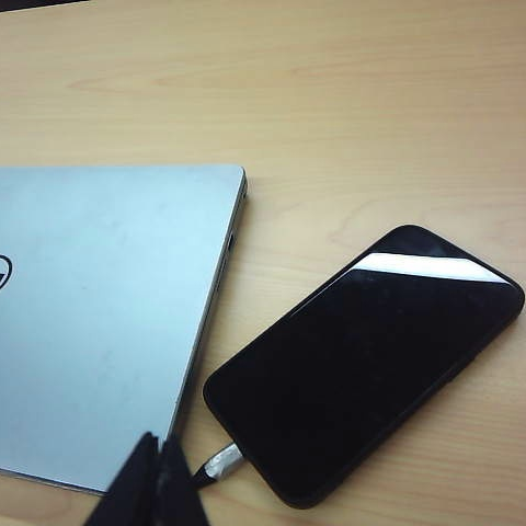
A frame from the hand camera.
The length of the phone at 367,355 is about 16.3 centimeters.
In camera coordinates, the phone at 367,355 has a depth of 25.1 centimeters.
The real width of the phone at 367,355 is roughly 8.0 centimeters.
